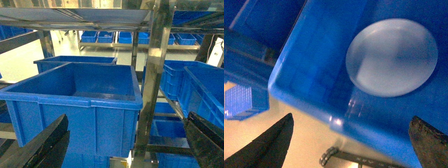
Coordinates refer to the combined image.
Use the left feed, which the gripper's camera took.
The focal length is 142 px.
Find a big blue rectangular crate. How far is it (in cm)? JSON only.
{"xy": [75, 105], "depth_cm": 31.6}
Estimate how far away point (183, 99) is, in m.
0.625
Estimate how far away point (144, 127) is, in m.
0.410
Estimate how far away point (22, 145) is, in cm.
38.8
